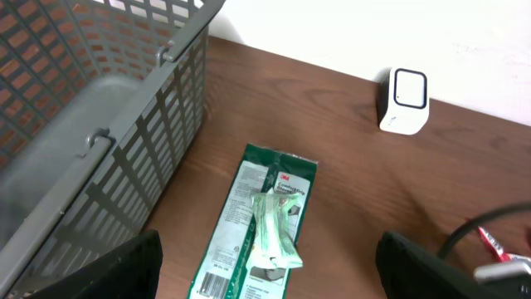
(1) How far are the gripper fingertips from the package at <274, 169>? Measure in mm.
Solution: 403
